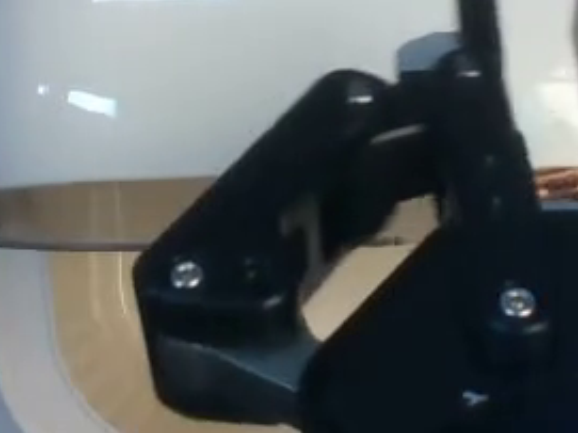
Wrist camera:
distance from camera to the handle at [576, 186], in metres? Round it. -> That's 0.33 metres.
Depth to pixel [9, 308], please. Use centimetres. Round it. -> The depth is 47 centimetres.
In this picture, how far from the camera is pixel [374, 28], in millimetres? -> Somewhere near 346 millimetres.
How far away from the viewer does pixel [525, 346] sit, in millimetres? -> Depth: 139 millimetres.
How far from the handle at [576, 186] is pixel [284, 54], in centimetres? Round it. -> My estimate is 8 centimetres.
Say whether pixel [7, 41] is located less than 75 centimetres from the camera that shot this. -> Yes
